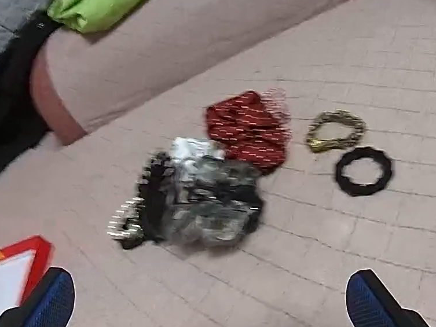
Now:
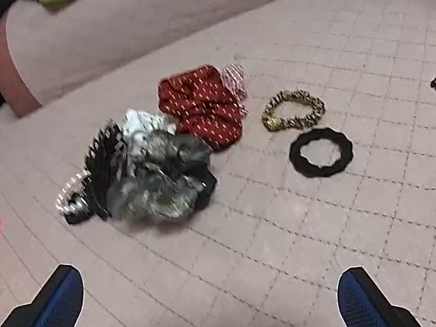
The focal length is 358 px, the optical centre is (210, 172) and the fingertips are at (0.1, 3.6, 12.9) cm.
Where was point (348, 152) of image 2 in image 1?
[389, 169]
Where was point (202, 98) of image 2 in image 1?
[248, 123]
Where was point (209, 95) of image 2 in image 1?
[254, 121]
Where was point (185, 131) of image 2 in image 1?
[233, 157]
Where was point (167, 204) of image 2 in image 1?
[220, 228]
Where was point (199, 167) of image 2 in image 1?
[248, 191]
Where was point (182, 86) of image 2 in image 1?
[228, 112]
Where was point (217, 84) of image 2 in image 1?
[261, 109]
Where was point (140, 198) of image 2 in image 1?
[193, 223]
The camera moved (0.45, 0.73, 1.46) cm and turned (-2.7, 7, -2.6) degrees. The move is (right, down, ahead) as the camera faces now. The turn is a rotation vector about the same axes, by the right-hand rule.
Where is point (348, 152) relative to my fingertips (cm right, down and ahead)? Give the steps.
Match in image 1: (389, 169)
Lens distortion: too large to triangulate
Depth ≈ 29.2 cm
Right of the camera ≈ 11.9 cm
Down from the camera ≈ -1.7 cm
From the fingertips = (right, down, depth) - fingertips = (11.9, -1.7, 29.2) - (0.1, 3.6, 12.9) = (11.8, -5.3, 16.3) cm
Between the fingers? no
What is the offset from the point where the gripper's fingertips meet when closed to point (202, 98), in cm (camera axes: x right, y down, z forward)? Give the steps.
Match in image 1: (248, 123)
Lens distortion: small
Corrected for the turn = (248, 123) rotated by (2.7, -7, 2.6) degrees = (207, 107)
Shift in y = 107 - 98 = 9 px, too small to triangulate
Depth ≈ 35.3 cm
Right of the camera = (x - centre x) · depth / focal length = (202 - 210) · 35.3 / 358 = -0.8 cm
Down from the camera = (y - centre y) · depth / focal length = (98 - 172) · 35.3 / 358 = -7.3 cm
From the fingertips = (right, down, depth) - fingertips = (-0.8, -7.3, 35.3) - (0.1, 3.6, 12.9) = (-0.9, -10.9, 22.4) cm
Between the fingers? no
